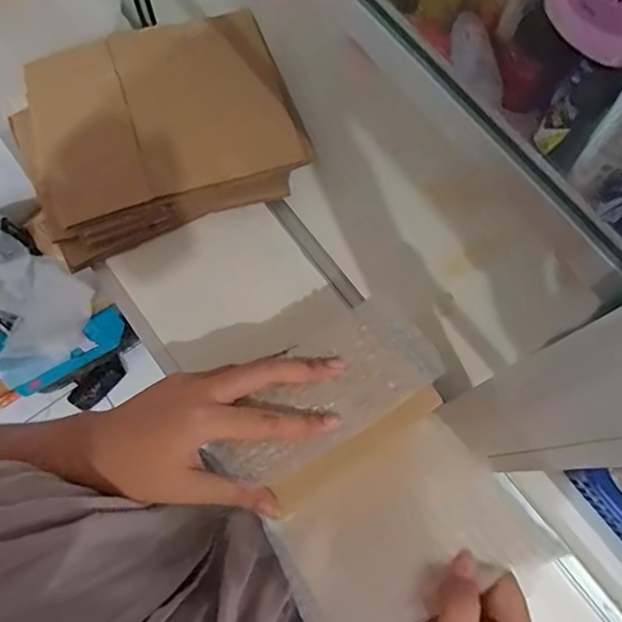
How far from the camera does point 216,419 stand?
1.043ft

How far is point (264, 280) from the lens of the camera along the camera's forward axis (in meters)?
0.57

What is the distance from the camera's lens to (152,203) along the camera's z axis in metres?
0.43

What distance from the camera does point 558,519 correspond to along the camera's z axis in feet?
1.38

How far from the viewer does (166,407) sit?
1.086 ft

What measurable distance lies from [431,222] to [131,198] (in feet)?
0.86

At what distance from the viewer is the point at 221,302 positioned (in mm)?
570

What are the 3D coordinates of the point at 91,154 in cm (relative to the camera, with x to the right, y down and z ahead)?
(-18.1, -12.9, 44.5)

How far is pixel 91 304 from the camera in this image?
1327mm

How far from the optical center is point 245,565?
1.184 feet

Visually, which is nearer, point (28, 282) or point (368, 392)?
point (368, 392)

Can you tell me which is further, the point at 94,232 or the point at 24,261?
the point at 24,261

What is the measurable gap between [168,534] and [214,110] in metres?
0.33

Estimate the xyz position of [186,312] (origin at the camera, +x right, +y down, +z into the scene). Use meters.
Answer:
(-0.130, 0.002, 0.562)

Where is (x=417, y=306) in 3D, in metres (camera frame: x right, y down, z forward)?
(0.092, -0.003, 0.465)

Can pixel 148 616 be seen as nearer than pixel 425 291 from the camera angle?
Yes

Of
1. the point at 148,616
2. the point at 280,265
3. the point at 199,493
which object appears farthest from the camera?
the point at 280,265

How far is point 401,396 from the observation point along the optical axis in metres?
0.34

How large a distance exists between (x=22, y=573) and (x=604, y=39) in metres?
0.33

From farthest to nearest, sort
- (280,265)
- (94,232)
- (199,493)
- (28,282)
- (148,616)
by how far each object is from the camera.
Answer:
(28,282), (280,265), (94,232), (199,493), (148,616)

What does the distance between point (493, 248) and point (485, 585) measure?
0.943 ft

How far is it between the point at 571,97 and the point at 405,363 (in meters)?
0.27

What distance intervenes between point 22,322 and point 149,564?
45.35 inches
